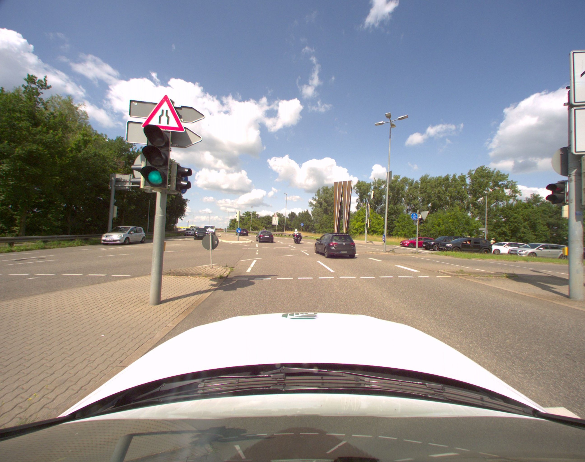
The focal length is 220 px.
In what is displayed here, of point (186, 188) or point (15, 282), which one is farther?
point (15, 282)

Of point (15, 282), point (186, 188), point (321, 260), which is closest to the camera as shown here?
point (186, 188)

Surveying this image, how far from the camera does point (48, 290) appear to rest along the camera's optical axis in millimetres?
5033

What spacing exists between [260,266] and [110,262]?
6209 millimetres

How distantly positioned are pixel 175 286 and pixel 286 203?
37903mm

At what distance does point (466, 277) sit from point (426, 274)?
121 centimetres

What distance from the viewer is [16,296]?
4.49m

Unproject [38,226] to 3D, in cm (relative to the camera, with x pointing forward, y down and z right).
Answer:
(1989, -28, -2343)

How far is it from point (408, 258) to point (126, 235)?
21604mm

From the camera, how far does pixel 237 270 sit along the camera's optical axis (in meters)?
8.51

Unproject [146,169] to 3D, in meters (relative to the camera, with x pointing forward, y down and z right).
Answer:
(4.37, -1.19, -3.00)

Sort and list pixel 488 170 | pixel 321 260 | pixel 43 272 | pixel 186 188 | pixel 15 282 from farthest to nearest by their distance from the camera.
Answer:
pixel 488 170 > pixel 321 260 > pixel 43 272 > pixel 15 282 > pixel 186 188

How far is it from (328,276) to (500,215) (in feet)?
239

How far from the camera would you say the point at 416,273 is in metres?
8.16

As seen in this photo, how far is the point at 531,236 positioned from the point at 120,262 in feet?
244

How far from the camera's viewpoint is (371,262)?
428 inches

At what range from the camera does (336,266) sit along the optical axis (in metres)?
9.62

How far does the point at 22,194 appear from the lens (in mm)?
15208

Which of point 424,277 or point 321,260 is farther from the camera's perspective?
point 321,260

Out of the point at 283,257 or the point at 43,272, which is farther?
the point at 283,257

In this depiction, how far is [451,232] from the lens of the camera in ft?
200

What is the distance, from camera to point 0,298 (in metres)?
4.36

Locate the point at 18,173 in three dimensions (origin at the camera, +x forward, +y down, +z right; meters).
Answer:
(14.37, -3.66, -18.27)
